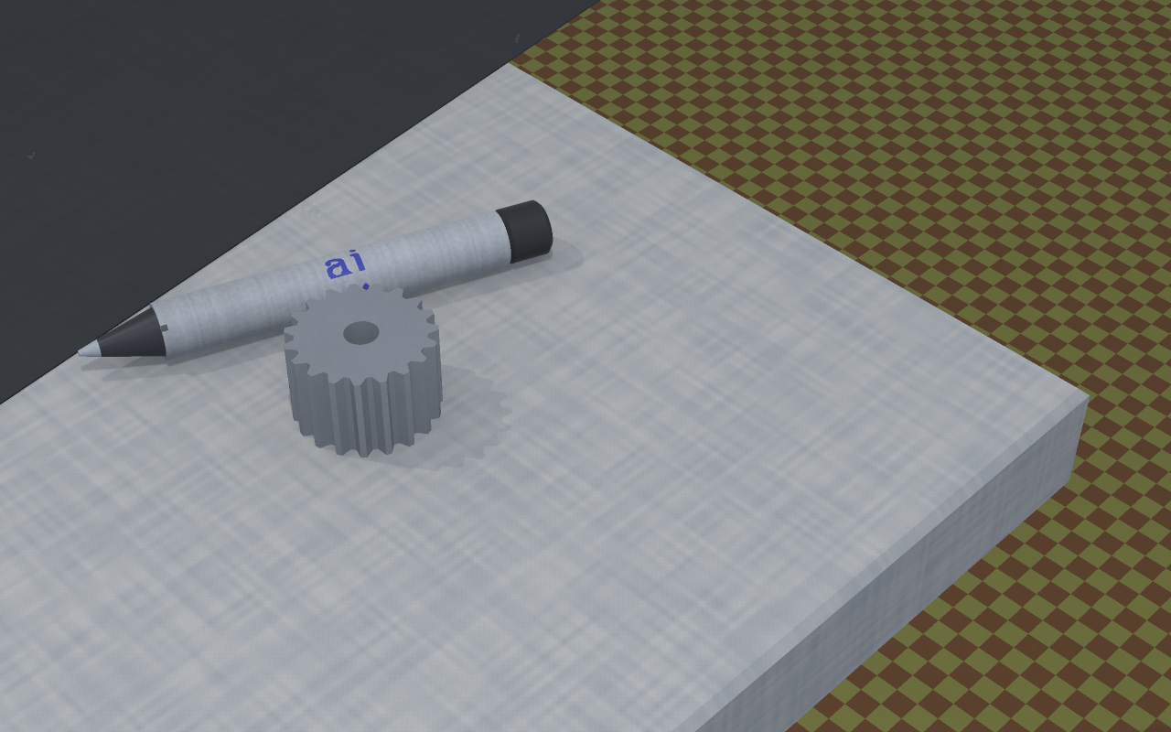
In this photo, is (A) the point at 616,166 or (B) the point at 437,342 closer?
(B) the point at 437,342

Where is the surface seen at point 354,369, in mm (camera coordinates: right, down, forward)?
(-45, 1, 383)

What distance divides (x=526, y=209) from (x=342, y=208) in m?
0.048

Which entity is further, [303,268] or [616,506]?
[303,268]

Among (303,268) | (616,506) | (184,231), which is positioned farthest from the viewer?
(184,231)

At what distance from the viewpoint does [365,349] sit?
15.26 inches

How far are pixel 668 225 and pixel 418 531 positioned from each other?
0.108m

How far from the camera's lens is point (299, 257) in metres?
0.440

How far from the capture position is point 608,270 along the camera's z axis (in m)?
0.437

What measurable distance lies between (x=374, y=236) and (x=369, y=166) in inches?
1.05

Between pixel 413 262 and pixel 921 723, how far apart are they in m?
0.957

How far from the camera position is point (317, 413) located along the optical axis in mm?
389

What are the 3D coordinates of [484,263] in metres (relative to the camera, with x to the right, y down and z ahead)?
(-0.022, -0.023, 0.430)

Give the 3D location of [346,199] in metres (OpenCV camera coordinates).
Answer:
(-0.056, -0.039, 0.456)

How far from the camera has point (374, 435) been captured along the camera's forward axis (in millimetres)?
392

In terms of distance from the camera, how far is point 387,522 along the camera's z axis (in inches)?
14.96

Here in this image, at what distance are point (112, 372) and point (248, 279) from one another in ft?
0.112

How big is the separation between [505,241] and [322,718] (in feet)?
0.414

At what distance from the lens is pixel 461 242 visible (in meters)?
0.426

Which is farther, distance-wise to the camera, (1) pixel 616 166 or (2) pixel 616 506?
(1) pixel 616 166

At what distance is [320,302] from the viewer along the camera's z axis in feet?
1.306

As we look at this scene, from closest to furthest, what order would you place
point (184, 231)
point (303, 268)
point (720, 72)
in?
point (303, 268) < point (184, 231) < point (720, 72)

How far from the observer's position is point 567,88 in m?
1.856
